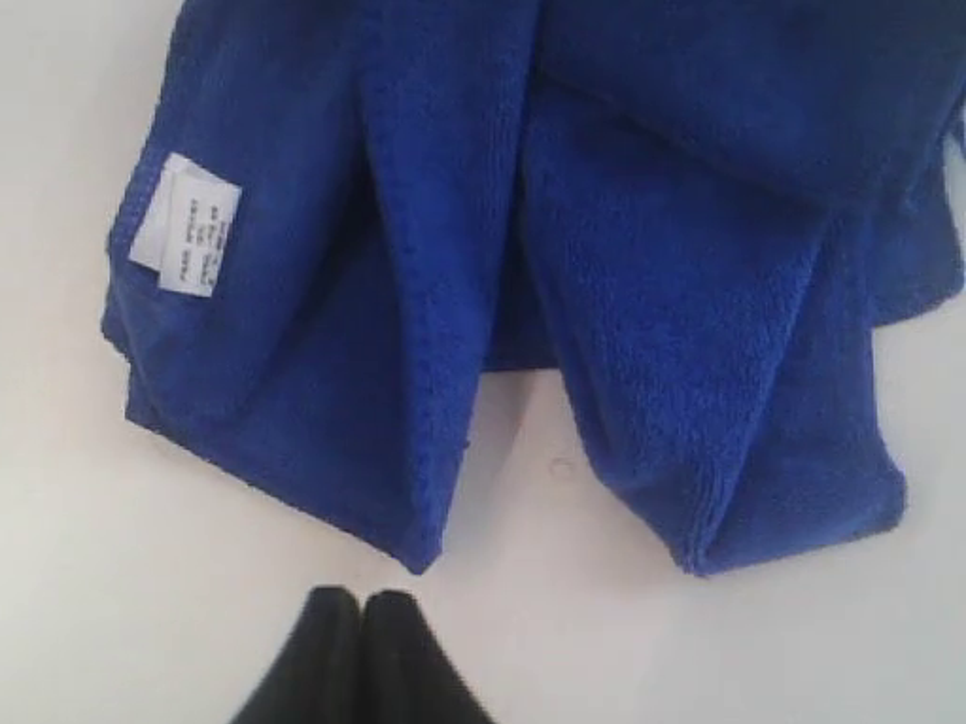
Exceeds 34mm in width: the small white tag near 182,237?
no
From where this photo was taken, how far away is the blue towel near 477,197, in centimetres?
20.1cm
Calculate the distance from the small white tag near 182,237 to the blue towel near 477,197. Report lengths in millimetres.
64mm
